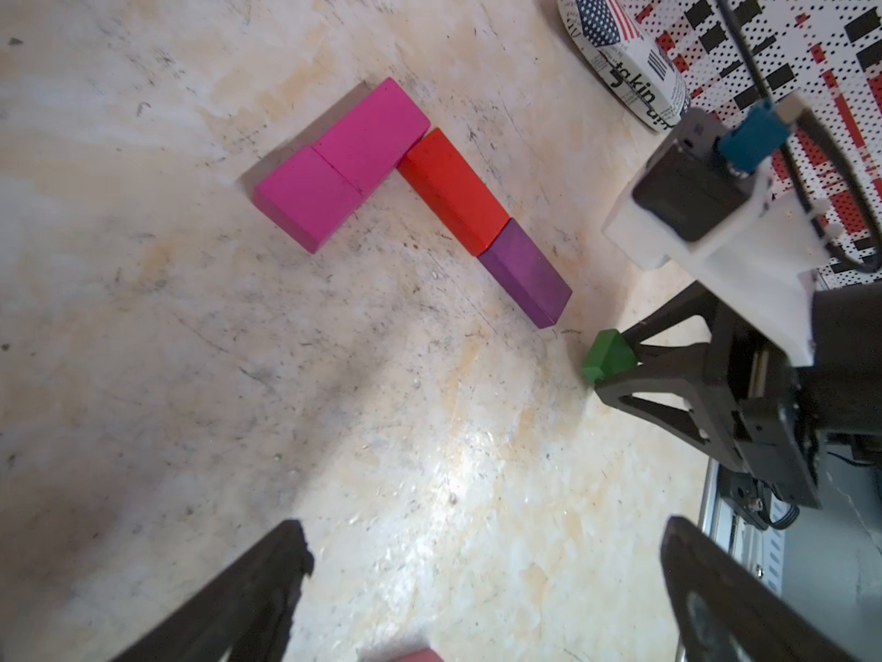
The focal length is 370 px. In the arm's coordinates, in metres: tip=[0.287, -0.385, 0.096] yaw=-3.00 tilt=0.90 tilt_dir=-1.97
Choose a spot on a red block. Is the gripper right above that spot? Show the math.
Red block: pixel (453, 192)
Spot straight below the gripper: (379, 496)
Offset right in the picture ≈ 0.025 m
Offset up in the picture ≈ 0.139 m
Picture right, in the arm's axes = (cos(yaw), sin(yaw)) = (cos(-3.00), sin(-3.00)) = (-0.990, -0.141)
Picture up, in the arm's axes = (-sin(yaw), cos(yaw)) = (0.141, -0.990)
Move = offset right × picture right + offset up × picture up = 0.025 × (-0.990, -0.141) + 0.139 × (0.141, -0.990) = (-0.005, -0.141) m
Target = tip + move = (0.287, -0.385) + (-0.005, -0.141) = (0.282, -0.526) m
Distance to move = √((-0.005)² + (-0.141)²) = 0.141 m
Lined up (within 0.02 m)? 0.141 ≥ 0.02, so no
